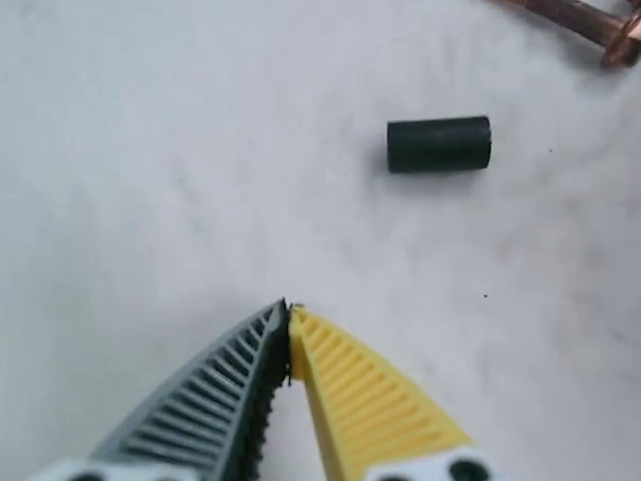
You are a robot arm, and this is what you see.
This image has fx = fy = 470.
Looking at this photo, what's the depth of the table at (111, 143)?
About 19.8 cm
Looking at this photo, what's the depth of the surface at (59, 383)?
About 16.9 cm
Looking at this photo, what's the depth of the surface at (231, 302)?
About 16.6 cm
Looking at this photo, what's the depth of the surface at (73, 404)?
About 16.6 cm
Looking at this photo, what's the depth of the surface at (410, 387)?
About 9.7 cm
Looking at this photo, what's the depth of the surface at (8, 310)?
About 18.2 cm
